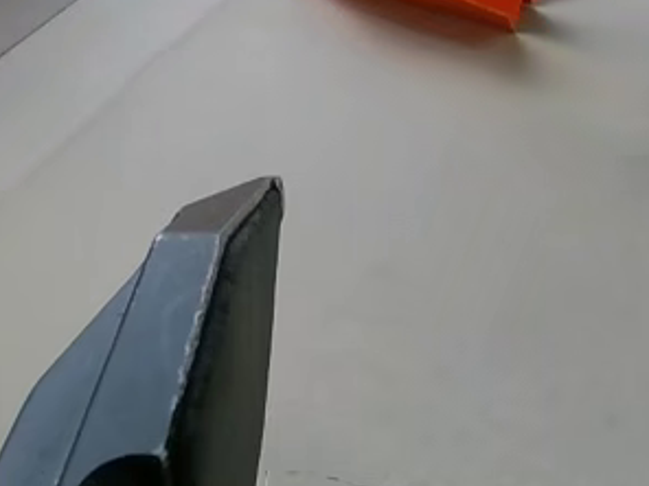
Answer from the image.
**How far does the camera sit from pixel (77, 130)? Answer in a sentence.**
The estimated depth of pixel (77, 130) from the camera is 32.8 cm.

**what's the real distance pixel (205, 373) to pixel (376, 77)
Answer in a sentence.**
The direct distance between pixel (205, 373) and pixel (376, 77) works out to 28.6 cm.

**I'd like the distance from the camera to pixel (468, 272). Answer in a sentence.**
Relative to the camera, pixel (468, 272) sits at a depth of 27.2 cm.

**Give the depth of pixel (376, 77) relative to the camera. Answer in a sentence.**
The z-distance from the camera to pixel (376, 77) is 34.1 cm.

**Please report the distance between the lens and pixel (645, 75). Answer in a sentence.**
The depth of pixel (645, 75) is 32.8 cm.

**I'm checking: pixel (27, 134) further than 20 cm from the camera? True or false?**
True.

